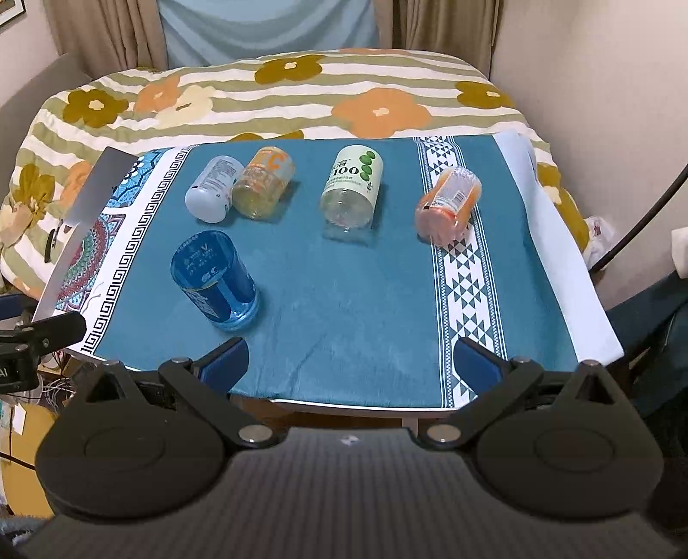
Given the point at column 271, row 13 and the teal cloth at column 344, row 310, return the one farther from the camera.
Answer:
The point at column 271, row 13
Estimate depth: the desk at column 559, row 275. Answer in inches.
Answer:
10.9 inches
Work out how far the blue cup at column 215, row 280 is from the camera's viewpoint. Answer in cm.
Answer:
25.3 centimetres
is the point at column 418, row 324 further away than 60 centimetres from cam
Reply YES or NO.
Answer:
NO
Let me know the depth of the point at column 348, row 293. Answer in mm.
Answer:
335 millimetres
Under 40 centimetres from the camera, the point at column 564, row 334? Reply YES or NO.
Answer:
YES
